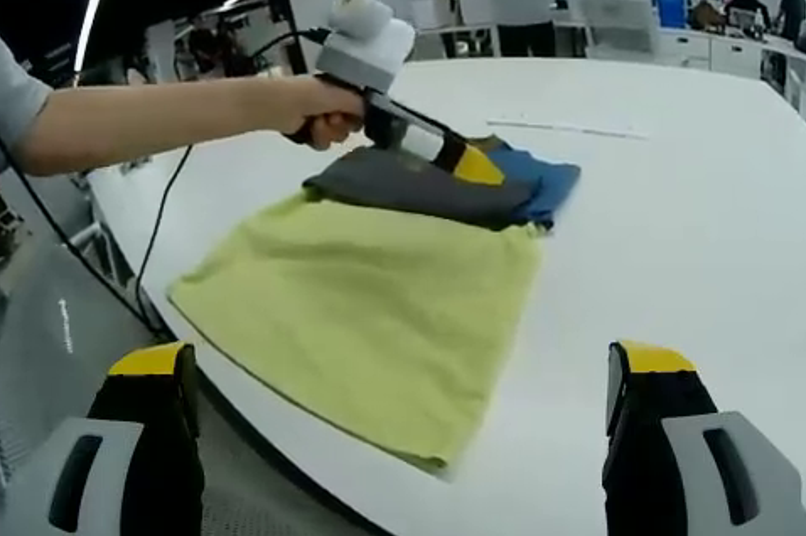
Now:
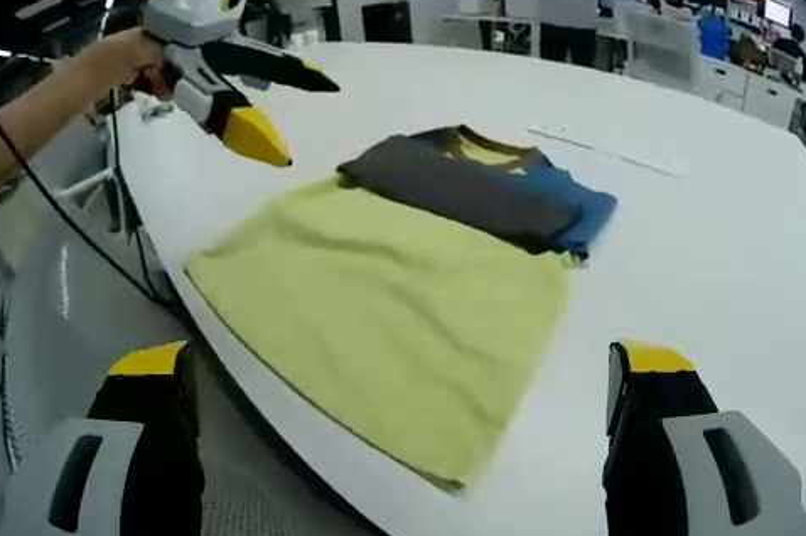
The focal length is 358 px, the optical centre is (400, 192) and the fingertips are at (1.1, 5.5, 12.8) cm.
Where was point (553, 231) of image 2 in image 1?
[515, 206]
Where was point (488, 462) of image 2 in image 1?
[469, 438]
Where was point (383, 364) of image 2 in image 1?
[357, 355]
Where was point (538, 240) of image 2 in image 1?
[501, 217]
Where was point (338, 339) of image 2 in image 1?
[312, 338]
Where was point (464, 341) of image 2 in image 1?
[435, 322]
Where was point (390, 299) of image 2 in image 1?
[361, 294]
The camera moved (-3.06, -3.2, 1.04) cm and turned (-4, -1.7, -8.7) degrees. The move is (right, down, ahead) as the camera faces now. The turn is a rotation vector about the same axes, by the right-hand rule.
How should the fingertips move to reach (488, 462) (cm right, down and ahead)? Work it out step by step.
Match in image 1: (469, 438)
Lens distortion: too large to triangulate
Estimated depth: about 17.7 cm
Right of the camera: about 5.6 cm
Down from the camera: about 17.5 cm
From the fingertips = (right, down, depth) - fingertips = (5.6, 17.5, 17.7) - (1.1, 5.5, 12.8) = (4.5, 12.0, 4.9) cm
Between the fingers? no
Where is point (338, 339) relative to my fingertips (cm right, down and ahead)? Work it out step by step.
Match in image 1: (312, 338)
Lens distortion: small
With the camera's turn undone = (312, 338) rotated by (4, 1.7, 8.7) degrees = (307, 295)
Shift in y = 295 - 339 = -44 px
Pixels from centre = 295 - 192 = 103 px
Depth = (focal length * move down - pixels from centre * move ahead) / shift = (358 * (-3.2) - 103 * 1.04) / (-44) = (-1145.6 - 107.12) / (-44) = -1252.72 / (-44) = 28.5 cm
Right of the camera: about -5.4 cm
Down from the camera: about 12.6 cm
From the fingertips = (right, down, depth) - fingertips = (-5.4, 12.6, 28.5) - (1.1, 5.5, 12.8) = (-6.5, 7.1, 15.7) cm
Between the fingers? no
